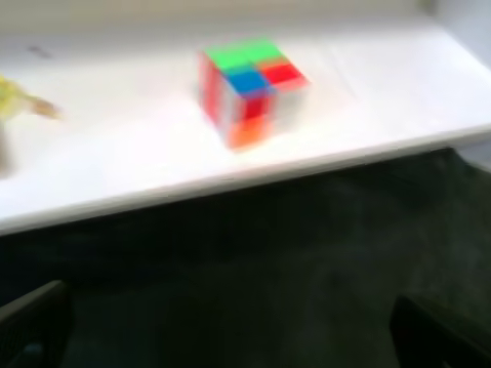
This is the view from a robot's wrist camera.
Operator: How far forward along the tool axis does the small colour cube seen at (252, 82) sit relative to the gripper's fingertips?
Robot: 0.143 meters
